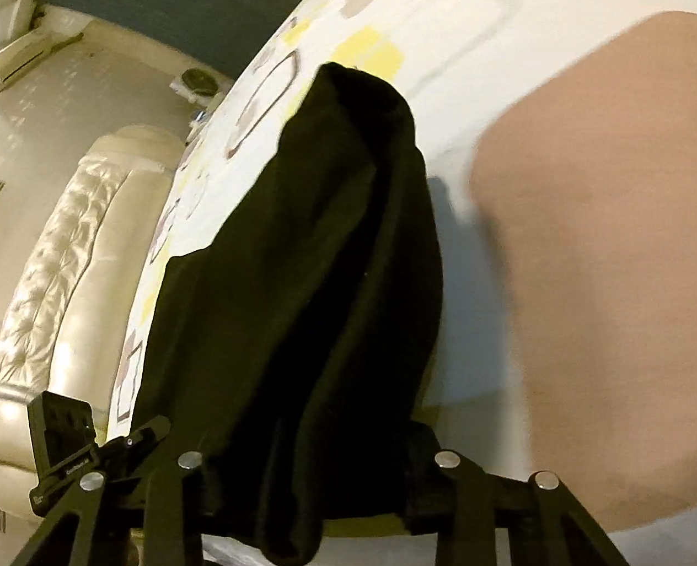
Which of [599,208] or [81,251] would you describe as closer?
[599,208]

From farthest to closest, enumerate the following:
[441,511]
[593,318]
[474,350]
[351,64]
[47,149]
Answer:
[47,149] → [351,64] → [474,350] → [593,318] → [441,511]

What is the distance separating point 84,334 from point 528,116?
1327mm

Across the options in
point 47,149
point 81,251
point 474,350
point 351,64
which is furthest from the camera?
point 47,149

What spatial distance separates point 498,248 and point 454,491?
3.78 inches

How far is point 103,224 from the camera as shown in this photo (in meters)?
1.20

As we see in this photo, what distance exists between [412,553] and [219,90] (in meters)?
2.96

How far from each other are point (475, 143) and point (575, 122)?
5.6cm

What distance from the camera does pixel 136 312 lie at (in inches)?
37.96

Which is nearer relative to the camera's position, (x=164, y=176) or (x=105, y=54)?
(x=164, y=176)

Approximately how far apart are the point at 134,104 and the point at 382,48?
2.57 meters

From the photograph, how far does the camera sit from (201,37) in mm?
2115

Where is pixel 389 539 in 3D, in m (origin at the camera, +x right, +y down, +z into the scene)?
(0.019, 0.104, 0.110)

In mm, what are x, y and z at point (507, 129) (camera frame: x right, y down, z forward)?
(79, -76, 143)

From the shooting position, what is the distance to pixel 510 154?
138mm

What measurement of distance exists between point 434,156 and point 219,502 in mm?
182

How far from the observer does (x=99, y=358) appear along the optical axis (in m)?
0.94

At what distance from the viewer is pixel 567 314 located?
0.324 feet

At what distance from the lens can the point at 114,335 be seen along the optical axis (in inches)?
39.91

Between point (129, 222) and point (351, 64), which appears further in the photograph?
point (129, 222)

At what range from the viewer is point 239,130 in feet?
2.16

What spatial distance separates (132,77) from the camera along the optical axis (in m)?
2.05

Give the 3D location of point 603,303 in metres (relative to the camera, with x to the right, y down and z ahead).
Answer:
(0.085, 0.005, 0.090)
